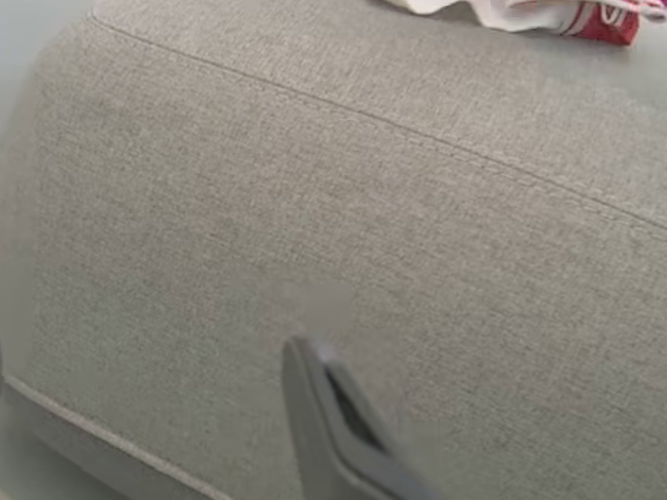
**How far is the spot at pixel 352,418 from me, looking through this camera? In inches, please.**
Maybe 3.5 in.

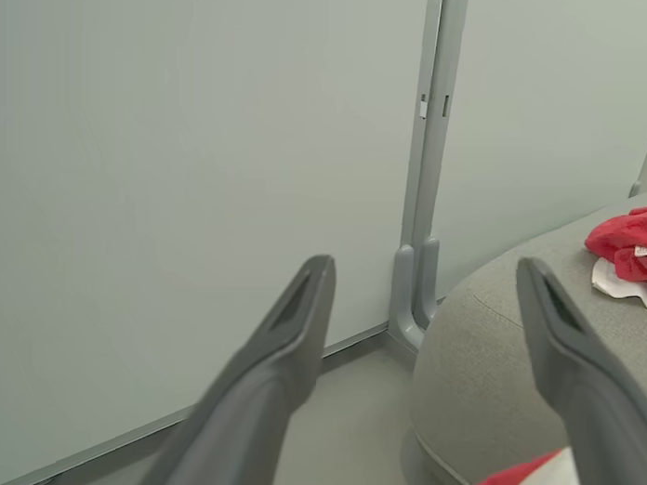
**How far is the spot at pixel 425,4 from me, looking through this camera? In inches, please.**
Maybe 24.3 in.

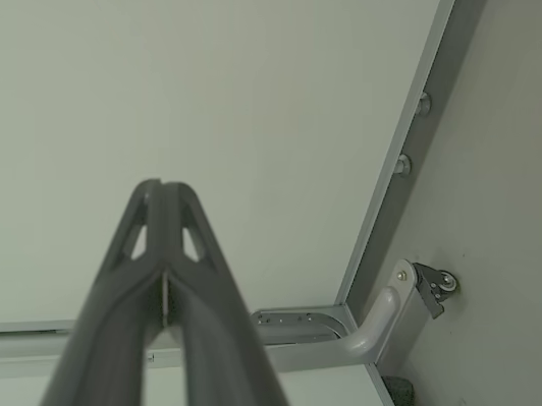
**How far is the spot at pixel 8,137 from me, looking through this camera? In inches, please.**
Maybe 23.5 in.

